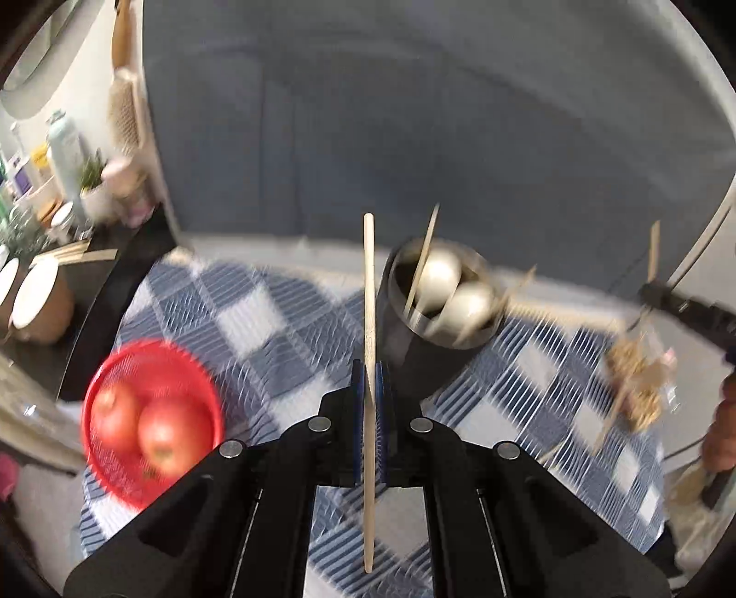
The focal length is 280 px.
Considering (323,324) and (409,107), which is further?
(323,324)

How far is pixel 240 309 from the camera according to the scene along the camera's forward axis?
358 millimetres

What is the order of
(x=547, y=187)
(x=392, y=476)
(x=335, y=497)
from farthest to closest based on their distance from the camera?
1. (x=547, y=187)
2. (x=335, y=497)
3. (x=392, y=476)

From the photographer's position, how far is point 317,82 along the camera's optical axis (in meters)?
0.24

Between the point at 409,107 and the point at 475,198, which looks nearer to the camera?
the point at 409,107

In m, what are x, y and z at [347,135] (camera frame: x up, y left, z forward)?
(0.192, 0.023, 0.293)

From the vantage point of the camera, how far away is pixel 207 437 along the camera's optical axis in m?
0.21

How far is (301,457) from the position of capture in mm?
62

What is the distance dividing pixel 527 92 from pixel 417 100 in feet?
0.43

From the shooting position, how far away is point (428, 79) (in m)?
0.23

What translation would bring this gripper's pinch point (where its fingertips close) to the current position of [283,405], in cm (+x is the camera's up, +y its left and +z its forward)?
(-8.5, 9.5, 16.6)

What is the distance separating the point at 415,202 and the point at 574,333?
17.20 inches

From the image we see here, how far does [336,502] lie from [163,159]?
51.3cm

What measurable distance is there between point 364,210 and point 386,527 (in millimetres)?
395

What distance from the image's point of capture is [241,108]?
0.859ft

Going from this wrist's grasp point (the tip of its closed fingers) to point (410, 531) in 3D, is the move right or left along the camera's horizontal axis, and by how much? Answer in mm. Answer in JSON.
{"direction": "right", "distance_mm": 48}

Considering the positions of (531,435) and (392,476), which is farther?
(531,435)

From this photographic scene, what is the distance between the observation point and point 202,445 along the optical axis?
199 millimetres

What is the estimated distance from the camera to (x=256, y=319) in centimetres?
35.5

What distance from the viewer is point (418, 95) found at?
0.807 ft

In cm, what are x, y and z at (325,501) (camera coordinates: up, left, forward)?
(-21.1, 4.4, 24.1)

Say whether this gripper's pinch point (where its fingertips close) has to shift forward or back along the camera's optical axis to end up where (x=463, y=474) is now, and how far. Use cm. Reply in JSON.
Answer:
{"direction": "back", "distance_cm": 7.6}

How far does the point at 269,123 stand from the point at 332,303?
25.7cm

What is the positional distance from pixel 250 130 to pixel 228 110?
0.142 ft

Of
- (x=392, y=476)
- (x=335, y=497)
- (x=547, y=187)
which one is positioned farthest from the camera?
(x=547, y=187)

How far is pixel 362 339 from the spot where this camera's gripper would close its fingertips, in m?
0.24

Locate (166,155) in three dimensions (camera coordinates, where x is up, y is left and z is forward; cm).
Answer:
(21.7, 30.1, 30.4)
